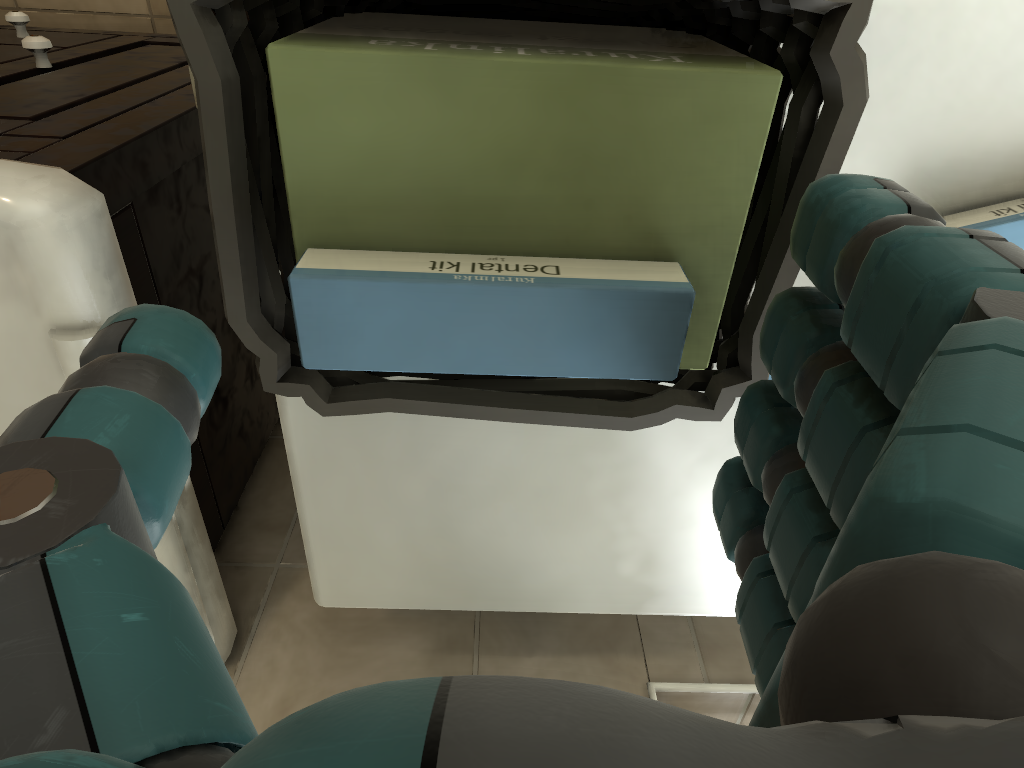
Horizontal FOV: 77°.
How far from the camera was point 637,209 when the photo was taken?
0.598 feet

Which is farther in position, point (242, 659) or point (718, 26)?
point (242, 659)

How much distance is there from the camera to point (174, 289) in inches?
21.52

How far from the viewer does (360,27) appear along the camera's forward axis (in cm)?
19.8

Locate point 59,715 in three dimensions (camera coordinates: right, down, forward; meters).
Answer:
(-0.052, 0.038, 0.074)

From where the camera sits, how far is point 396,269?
17.7 centimetres

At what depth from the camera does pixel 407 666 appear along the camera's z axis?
1.830ft

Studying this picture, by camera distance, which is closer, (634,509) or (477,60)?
(477,60)

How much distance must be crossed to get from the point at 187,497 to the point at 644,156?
42.2cm

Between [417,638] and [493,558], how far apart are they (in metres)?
0.200

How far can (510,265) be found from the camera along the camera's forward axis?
0.183 metres

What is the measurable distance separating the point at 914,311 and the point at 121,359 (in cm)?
15.4

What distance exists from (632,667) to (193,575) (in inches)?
14.48

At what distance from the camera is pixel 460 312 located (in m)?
0.178

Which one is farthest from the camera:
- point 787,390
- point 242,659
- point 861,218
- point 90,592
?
point 242,659

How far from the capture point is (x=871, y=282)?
11.6 centimetres

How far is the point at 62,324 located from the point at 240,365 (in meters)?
0.348

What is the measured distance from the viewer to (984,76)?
0.269 m

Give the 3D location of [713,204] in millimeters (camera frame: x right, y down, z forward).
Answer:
(57, -50, 182)

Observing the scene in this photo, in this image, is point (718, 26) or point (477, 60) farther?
point (718, 26)

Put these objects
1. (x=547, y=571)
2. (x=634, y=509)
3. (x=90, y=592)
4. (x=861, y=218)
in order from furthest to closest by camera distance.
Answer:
(x=547, y=571) > (x=634, y=509) > (x=861, y=218) > (x=90, y=592)

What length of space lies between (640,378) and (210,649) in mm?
132

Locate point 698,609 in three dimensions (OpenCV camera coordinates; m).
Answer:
(0.134, 0.161, 0.464)
